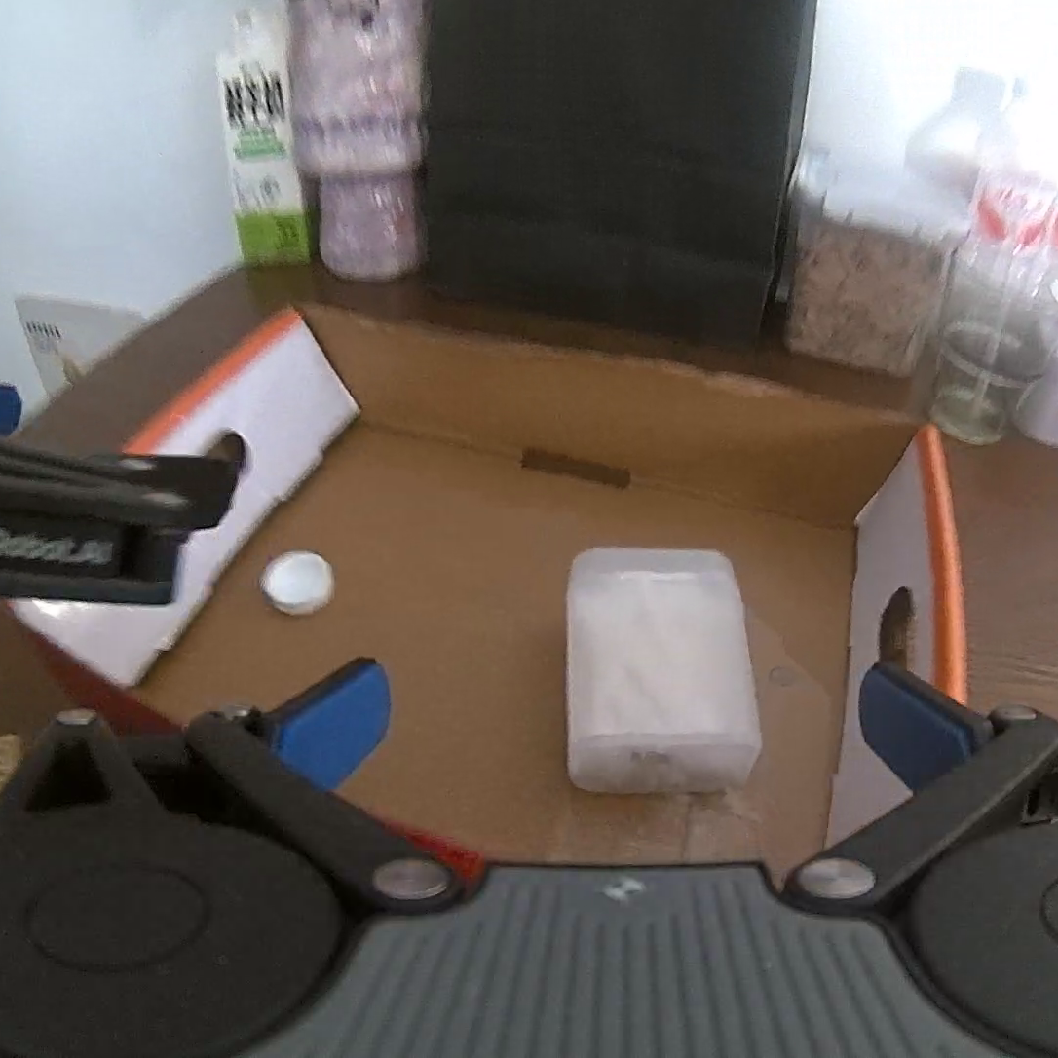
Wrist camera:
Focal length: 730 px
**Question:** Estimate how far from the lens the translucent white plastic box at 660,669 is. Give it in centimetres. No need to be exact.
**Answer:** Approximately 24 centimetres

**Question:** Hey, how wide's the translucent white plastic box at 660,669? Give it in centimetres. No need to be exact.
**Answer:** Approximately 6 centimetres

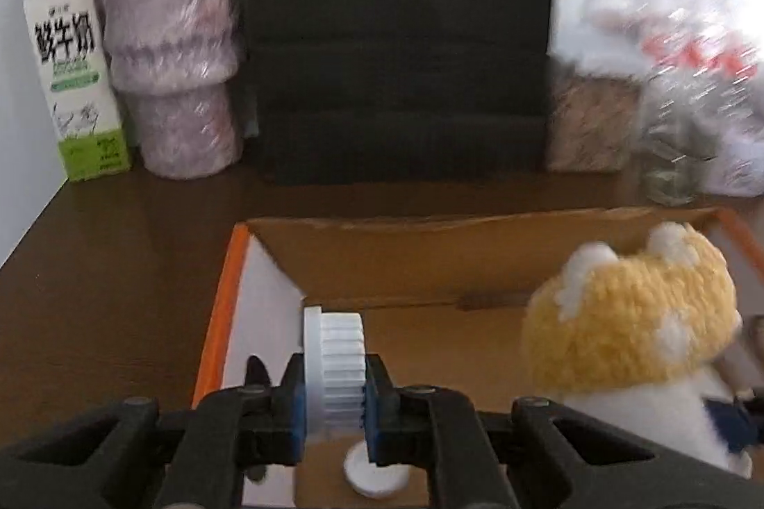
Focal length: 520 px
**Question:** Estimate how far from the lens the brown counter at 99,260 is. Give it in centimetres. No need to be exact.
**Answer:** Approximately 39 centimetres

